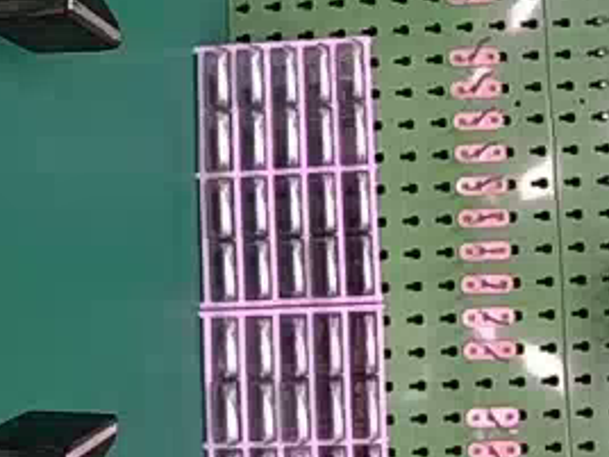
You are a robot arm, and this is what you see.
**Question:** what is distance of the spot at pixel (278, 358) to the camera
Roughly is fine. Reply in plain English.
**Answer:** That's 0.60 m.

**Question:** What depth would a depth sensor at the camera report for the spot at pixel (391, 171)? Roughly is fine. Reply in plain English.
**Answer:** 0.75 m, roughly.

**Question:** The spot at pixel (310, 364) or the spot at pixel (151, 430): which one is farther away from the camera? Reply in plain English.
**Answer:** The spot at pixel (310, 364), by depth.

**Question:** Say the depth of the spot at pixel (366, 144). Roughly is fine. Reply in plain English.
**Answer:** The camera is 0.60 m from the spot at pixel (366, 144).

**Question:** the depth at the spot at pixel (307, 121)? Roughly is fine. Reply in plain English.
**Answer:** The depth is 0.62 m.

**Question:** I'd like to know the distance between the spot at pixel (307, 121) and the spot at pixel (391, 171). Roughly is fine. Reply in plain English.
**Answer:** Roughly 0.19 m.

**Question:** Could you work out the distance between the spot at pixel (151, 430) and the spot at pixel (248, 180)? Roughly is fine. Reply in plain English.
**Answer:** Around 0.30 m, point to point.

